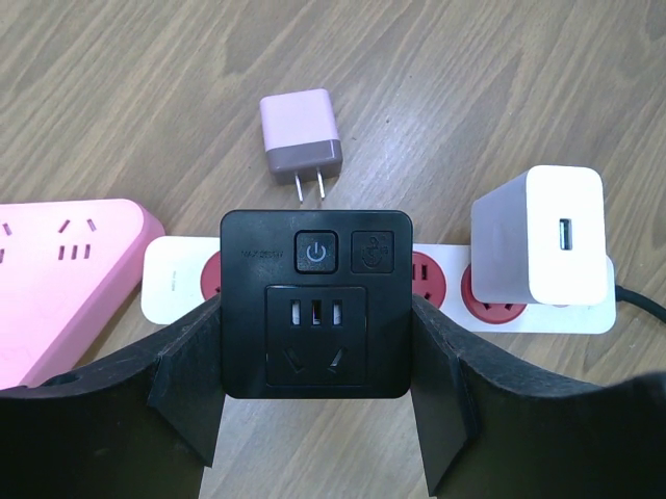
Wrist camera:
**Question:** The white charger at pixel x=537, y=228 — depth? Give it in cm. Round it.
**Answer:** ~15 cm

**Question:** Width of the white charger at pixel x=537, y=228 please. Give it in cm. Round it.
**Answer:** ~6 cm

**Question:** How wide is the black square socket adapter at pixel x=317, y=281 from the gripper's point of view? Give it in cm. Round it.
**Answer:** ~6 cm

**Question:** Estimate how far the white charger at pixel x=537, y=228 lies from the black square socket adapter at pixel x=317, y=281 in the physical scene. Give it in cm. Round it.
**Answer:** ~9 cm

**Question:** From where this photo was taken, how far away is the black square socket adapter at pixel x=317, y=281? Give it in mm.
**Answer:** ~124 mm

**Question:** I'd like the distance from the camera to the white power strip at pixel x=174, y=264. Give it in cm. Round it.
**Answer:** ~20 cm

